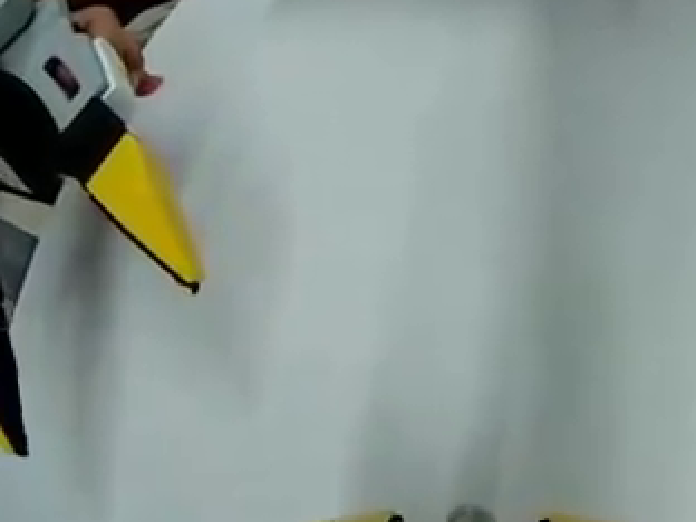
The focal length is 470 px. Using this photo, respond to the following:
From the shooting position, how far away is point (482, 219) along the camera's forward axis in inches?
7.27

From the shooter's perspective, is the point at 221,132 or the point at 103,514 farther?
the point at 221,132

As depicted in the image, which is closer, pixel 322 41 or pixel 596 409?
pixel 596 409

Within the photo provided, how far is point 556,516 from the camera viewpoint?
0.13 meters

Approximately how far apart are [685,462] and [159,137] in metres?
0.30

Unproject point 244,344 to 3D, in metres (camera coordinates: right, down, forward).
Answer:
(-0.042, 0.032, 0.185)

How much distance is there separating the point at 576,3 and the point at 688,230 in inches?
6.70

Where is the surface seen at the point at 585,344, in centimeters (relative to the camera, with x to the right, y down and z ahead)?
(8.5, 3.0, 15.3)

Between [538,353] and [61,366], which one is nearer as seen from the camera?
[538,353]

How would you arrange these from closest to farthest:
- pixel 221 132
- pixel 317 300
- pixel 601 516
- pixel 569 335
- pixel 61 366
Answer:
1. pixel 601 516
2. pixel 569 335
3. pixel 317 300
4. pixel 61 366
5. pixel 221 132

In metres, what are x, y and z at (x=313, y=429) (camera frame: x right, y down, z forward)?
(-0.014, 0.060, 0.164)

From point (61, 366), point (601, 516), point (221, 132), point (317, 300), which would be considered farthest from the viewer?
point (221, 132)

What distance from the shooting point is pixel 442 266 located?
0.589 feet

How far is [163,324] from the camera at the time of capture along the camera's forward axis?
0.20m

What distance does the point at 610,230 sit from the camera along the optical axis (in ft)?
0.56

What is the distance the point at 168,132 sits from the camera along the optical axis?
0.26 meters

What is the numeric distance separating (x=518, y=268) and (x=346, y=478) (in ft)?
0.33

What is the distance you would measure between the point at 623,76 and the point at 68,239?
0.32 metres

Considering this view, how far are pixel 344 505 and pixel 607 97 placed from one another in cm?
22.0

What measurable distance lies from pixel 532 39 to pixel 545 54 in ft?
0.05

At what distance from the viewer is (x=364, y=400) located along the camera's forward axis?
0.538 ft

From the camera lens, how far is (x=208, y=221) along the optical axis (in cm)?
21.8

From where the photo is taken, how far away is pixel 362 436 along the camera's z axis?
15.9 centimetres
